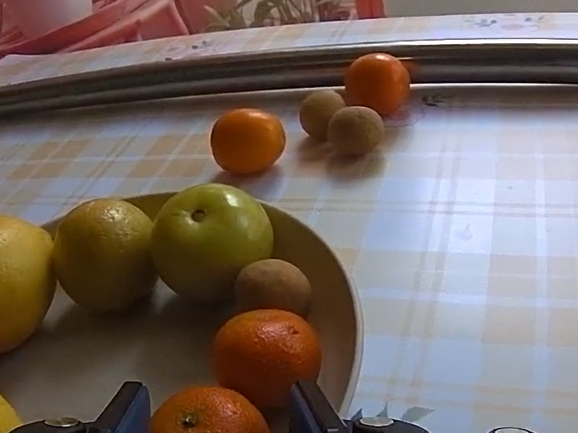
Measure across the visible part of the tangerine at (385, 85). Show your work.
Physical size ≈ 3.9 cm
Opposite edges: (345, 71), (410, 94)
Apparent size = √((410 - 345)² + (94 - 71)²) = 69 px
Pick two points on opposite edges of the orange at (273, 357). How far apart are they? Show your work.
Physical size ≈ 3.3 cm
Opposite edges: (222, 327), (311, 380)
Apparent size = √((311 - 222)² + (380 - 327)²) = 104 px
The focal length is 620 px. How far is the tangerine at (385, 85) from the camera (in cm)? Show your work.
Distance = focal length · physical size / apparent size = 620 · 3.9 / 69 = 35.0 cm
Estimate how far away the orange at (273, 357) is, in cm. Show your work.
Distance = focal length · physical size / apparent size = 620 · 3.3 / 104 = 19.7 cm
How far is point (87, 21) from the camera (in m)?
0.861
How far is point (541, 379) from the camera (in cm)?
18.4
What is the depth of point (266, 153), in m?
0.321
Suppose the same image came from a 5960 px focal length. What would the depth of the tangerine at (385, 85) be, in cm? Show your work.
Distance = focal length · physical size / apparent size = 5960 · 3.9 / 69 = 336.9 cm
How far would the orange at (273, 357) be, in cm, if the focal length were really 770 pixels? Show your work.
Distance = focal length · physical size / apparent size = 770 · 3.3 / 104 = 24.4 cm
